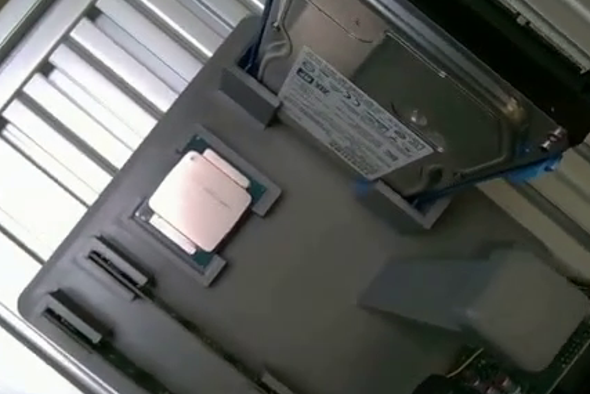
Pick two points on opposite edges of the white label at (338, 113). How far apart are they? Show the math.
Actual size ≈ 6.1 cm
Edges: (289, 74), (402, 165)
Apparent size = √((402 - 289)² + (165 - 74)²) = 145 px
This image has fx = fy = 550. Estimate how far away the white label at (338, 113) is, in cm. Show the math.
Depth = focal length × actual size / apparent size = 550 × 6.1 / 145 = 23.1 cm
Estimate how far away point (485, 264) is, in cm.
17.1
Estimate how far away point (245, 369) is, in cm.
28.7
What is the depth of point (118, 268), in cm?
26.8
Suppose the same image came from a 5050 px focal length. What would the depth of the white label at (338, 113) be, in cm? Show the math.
Depth = focal length × actual size / apparent size = 5050 × 6.1 / 145 = 212.4 cm
